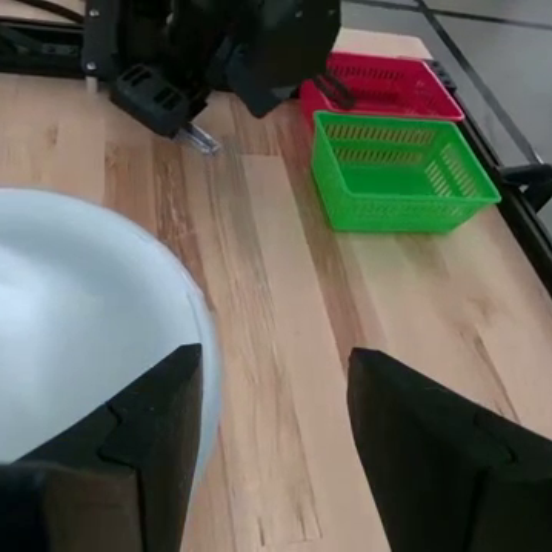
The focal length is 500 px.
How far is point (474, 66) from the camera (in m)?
2.709
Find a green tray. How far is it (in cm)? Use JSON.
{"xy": [403, 182], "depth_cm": 52.3}
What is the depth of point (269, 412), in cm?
34.1
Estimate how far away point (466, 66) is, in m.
2.691
